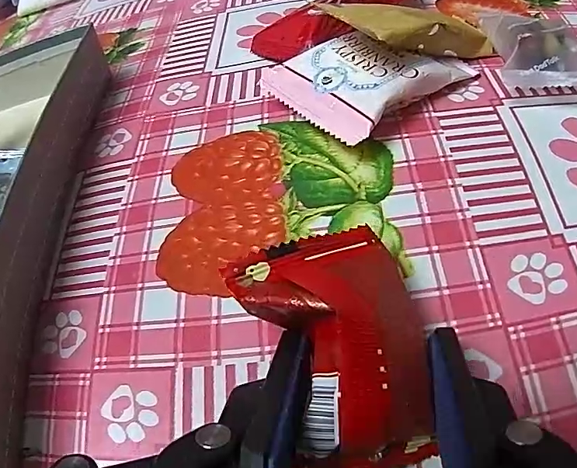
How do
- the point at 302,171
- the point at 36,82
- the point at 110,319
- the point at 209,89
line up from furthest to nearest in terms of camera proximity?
1. the point at 36,82
2. the point at 209,89
3. the point at 302,171
4. the point at 110,319

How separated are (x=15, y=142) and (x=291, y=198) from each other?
0.538ft

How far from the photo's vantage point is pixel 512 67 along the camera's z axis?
16.5 centimetres

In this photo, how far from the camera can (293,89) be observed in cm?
17.9

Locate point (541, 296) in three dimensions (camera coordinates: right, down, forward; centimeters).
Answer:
(7.4, 1.9, 12.6)

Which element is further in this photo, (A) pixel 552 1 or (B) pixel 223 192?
(A) pixel 552 1

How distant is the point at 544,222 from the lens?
0.462 ft

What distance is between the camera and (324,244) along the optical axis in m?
0.123

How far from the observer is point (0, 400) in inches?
4.83

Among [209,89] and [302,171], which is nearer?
[302,171]

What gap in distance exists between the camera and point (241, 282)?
0.376ft

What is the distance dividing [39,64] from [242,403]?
0.231m

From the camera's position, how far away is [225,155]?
18.5 cm

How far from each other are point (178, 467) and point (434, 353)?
6.4 cm

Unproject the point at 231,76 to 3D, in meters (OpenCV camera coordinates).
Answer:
(-0.029, -0.075, 0.220)

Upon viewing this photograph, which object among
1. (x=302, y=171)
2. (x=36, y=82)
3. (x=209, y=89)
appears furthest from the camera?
(x=36, y=82)

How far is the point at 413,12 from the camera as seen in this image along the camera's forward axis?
0.180 meters

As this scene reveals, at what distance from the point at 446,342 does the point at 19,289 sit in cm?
13.6

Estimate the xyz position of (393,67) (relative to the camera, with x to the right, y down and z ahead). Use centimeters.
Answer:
(3.9, -6.5, 17.3)

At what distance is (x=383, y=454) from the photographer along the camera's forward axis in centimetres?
9.8

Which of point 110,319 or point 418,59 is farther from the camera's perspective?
point 418,59

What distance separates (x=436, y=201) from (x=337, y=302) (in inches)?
2.65

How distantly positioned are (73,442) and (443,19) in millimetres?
213
